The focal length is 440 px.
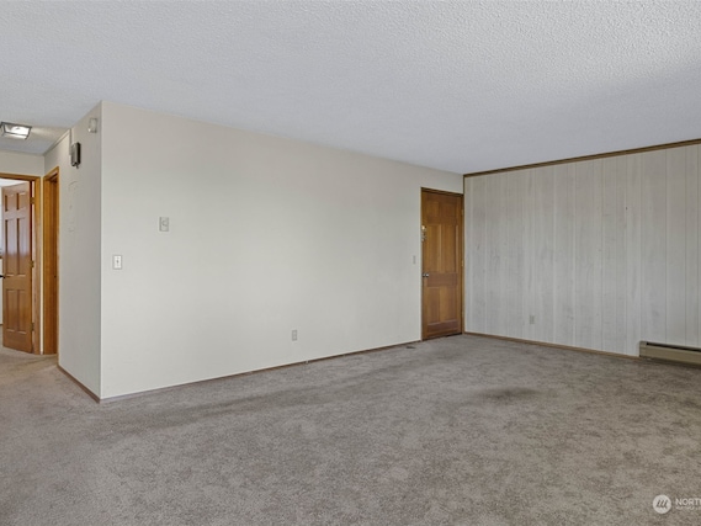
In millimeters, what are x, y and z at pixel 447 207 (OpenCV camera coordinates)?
(1492, -849, 6713)

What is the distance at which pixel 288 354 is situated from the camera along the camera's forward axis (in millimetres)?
4761

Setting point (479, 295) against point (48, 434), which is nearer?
point (48, 434)

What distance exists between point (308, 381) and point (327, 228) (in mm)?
1792

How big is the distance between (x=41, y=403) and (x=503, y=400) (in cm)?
382

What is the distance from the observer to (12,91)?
3.35 m

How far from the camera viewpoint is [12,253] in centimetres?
576

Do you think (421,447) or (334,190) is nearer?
(421,447)

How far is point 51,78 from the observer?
3114mm

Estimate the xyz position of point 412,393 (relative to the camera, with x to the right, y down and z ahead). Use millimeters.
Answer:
(543, 1150, 3856)

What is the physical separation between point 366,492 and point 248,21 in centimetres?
255

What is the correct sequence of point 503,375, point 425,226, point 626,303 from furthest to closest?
point 425,226 → point 626,303 → point 503,375

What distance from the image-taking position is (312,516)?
6.64 ft

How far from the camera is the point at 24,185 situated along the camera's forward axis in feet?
18.1

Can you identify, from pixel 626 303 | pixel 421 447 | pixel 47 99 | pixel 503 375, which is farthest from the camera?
pixel 626 303

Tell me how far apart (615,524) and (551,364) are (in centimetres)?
316

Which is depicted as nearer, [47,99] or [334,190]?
[47,99]

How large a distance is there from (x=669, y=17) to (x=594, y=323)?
408 centimetres

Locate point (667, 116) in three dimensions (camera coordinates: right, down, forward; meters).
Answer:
(2.89, -1.34, 4.00)

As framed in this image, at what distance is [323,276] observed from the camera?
16.7 ft

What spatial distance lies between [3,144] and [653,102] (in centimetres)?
655

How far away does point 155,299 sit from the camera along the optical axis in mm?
3818

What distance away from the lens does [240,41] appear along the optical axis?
2.58 metres
